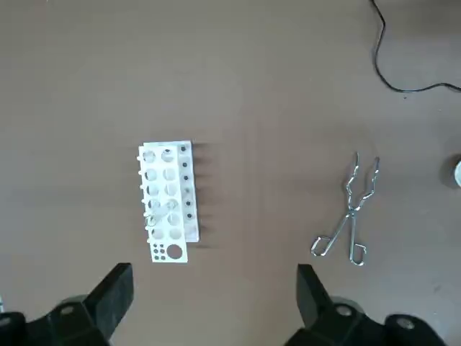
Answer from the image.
Q: what sideways move puts the gripper in line with the white test tube rack at (167, 200), in cm?
A: Should be 11.3 cm to the left.
Q: Going 15 cm along the direction the fingers point: short of the white test tube rack at (167, 200) still?
A: yes
